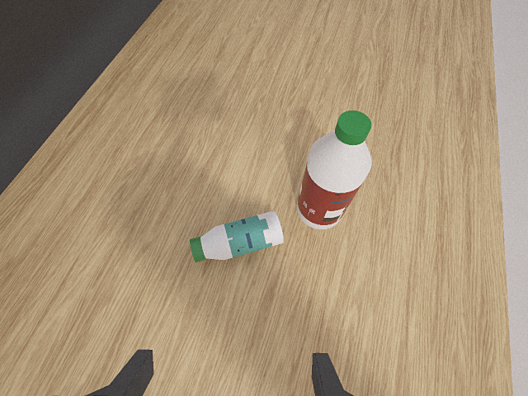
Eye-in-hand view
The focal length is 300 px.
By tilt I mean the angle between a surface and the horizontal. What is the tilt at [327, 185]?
89 deg
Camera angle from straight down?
28 deg
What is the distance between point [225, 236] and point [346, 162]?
6.4 in
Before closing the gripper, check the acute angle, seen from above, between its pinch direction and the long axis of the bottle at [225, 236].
18 deg
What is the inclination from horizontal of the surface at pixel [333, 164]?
61 deg
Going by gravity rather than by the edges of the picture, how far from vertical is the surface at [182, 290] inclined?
90 deg
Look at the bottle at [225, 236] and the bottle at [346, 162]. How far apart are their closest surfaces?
1.4 in
